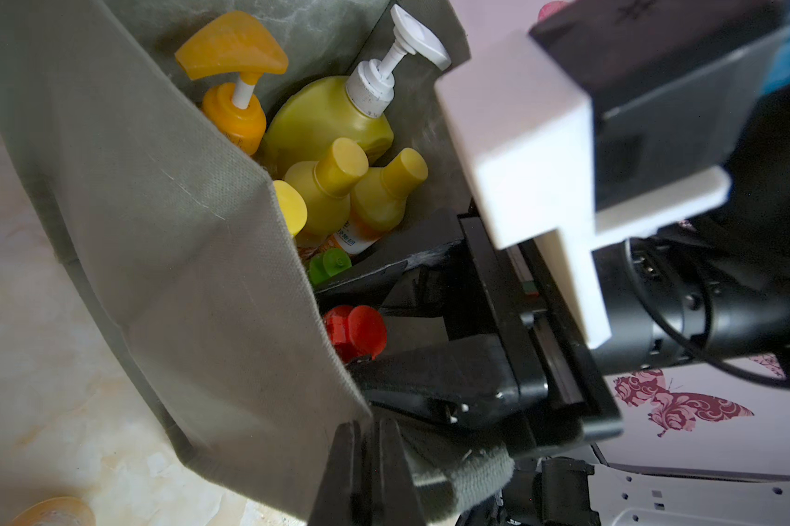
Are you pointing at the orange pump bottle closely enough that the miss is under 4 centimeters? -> Nope
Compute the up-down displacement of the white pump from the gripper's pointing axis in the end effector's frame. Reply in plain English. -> 7.0 centimeters up.
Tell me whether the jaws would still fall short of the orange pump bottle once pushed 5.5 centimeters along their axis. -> Yep
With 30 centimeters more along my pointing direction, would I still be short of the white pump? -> Nope
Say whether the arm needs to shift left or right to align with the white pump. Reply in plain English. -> Left, judging by the image.
